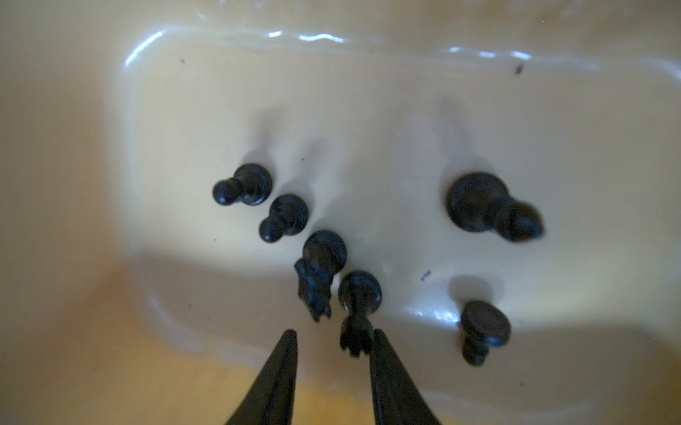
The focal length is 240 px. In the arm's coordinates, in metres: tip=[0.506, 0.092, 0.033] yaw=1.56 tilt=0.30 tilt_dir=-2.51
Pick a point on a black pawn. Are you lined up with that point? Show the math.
Black pawn: at (287, 220)
Where the gripper would land: (335, 318)
Error right in the image ≈ -0.016 m
Error up in the image ≈ 0.045 m
Image right, in the arm's axes = (cos(yaw), sin(yaw)) = (cos(1.56), sin(1.56)) = (0.011, 1.000)
Image up, in the arm's axes = (-sin(yaw), cos(yaw)) = (-1.000, 0.011)
Move = error right × image right + error up × image up = -0.016 × (0.011, 1.000) + 0.045 × (-1.000, 0.011) = (-0.045, -0.016) m
Goal = tip + move = (0.506, 0.092) + (-0.045, -0.016) = (0.461, 0.076) m
Length of the move = √((-0.045)² + (-0.016)²) = 0.048 m
Lined up (within 0.02 m)? 0.048 ≥ 0.02, so no
